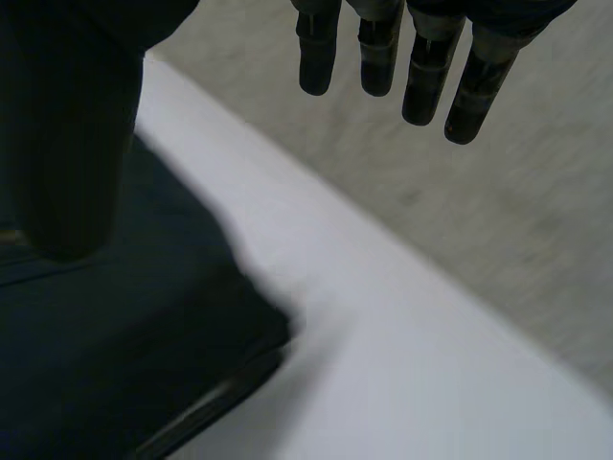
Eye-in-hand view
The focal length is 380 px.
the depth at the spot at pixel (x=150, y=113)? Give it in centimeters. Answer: From where the picture was taken, the spot at pixel (x=150, y=113) is about 53.5 centimeters away.
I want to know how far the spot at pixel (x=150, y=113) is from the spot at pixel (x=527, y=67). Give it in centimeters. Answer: The vector from the spot at pixel (x=150, y=113) to the spot at pixel (x=527, y=67) has a length of 53.9 centimeters.
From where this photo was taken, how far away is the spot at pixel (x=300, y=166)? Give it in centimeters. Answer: The camera is separated from the spot at pixel (x=300, y=166) by 69.6 centimeters.
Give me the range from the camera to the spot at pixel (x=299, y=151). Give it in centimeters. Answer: The z-distance from the camera to the spot at pixel (x=299, y=151) is 70.3 centimeters.
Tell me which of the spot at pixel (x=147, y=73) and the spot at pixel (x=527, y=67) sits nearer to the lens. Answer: Of the spot at pixel (x=147, y=73) and the spot at pixel (x=527, y=67), the camera is closer to the spot at pixel (x=527, y=67).
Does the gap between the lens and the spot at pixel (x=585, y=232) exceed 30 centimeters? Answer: yes
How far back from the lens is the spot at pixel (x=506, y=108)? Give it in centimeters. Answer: The spot at pixel (x=506, y=108) is at a depth of 55.1 centimeters.
